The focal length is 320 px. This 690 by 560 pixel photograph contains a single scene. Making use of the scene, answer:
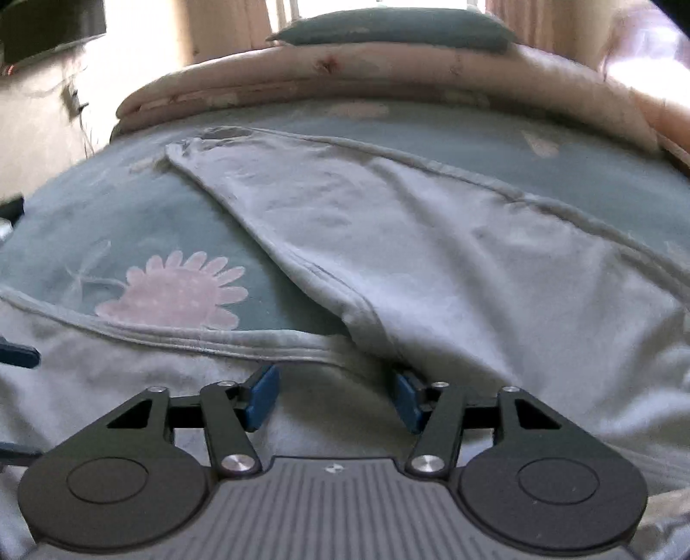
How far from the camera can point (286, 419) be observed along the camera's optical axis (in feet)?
0.445

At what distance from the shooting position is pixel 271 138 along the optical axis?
0.462 meters

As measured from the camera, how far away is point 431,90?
2.086ft

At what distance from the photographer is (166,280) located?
22.9 centimetres

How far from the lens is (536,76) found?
20.05 inches

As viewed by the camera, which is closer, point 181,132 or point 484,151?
point 484,151

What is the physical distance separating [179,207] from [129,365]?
0.219 metres

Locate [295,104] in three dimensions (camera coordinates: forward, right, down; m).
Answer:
(0.708, -0.109, -0.489)

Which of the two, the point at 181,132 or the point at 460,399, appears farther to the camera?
the point at 181,132

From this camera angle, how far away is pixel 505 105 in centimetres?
60.0

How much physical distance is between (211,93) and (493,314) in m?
1.038

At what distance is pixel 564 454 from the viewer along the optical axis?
1.91 inches

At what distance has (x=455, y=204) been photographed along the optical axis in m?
0.261

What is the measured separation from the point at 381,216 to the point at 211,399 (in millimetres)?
214

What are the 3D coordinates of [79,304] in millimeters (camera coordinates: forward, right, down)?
(216, -230, 7)

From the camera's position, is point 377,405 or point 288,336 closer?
point 377,405

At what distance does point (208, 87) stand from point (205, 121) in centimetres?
23.4
